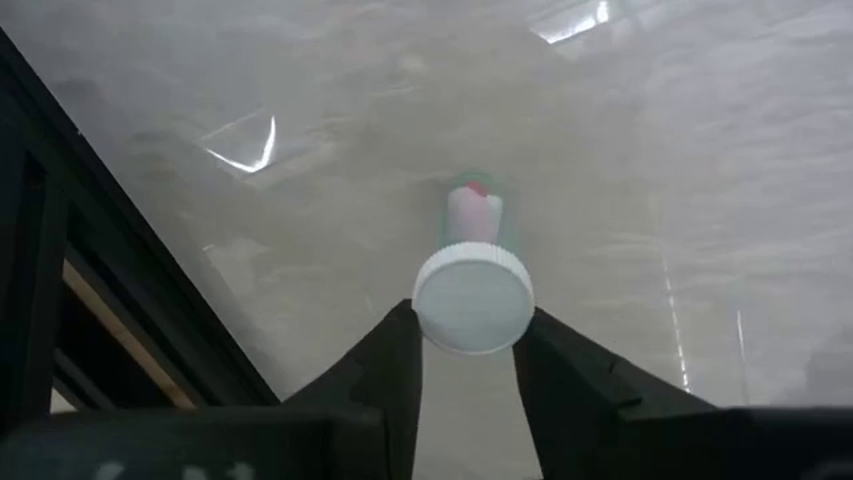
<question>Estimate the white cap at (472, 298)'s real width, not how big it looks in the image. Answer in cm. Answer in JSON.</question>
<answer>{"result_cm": 2.5}</answer>
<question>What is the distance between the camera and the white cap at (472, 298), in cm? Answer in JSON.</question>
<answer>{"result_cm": 8.9}</answer>
